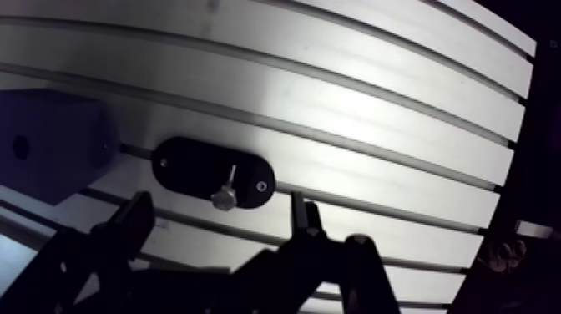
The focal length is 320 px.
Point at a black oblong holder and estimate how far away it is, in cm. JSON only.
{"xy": [194, 163], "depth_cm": 25.0}
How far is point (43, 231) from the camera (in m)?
0.270
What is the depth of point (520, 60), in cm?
25.2
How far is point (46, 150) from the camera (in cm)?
18.2
